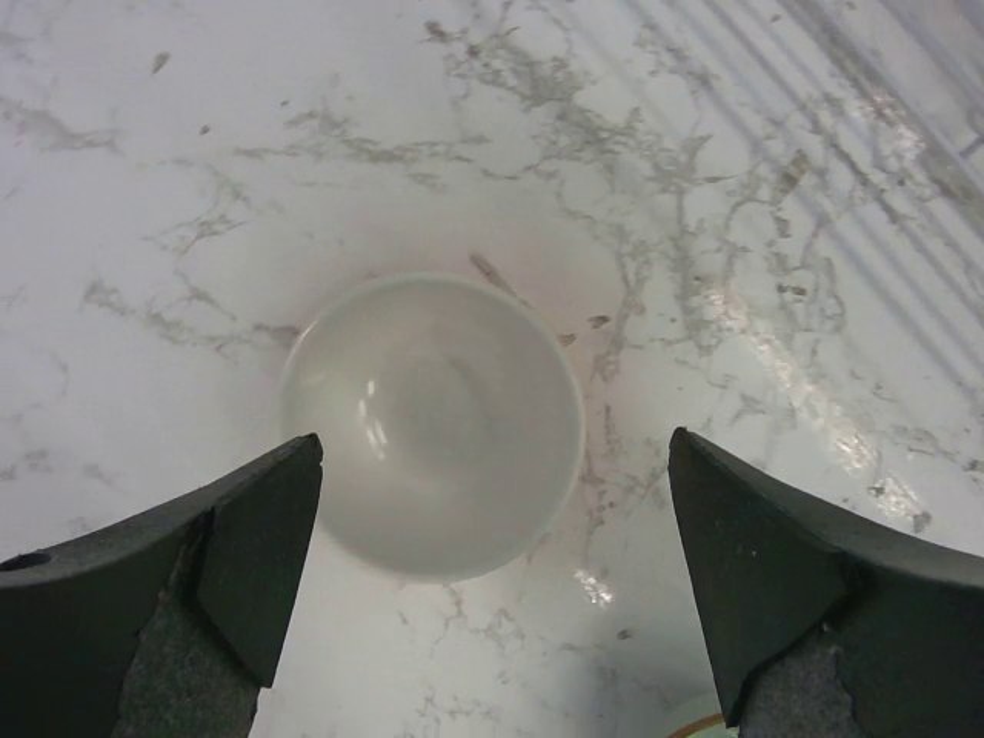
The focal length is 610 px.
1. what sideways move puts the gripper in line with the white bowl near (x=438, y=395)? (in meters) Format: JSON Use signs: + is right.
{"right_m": -0.026}
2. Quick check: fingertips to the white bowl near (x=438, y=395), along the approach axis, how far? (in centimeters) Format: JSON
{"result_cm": 8.3}
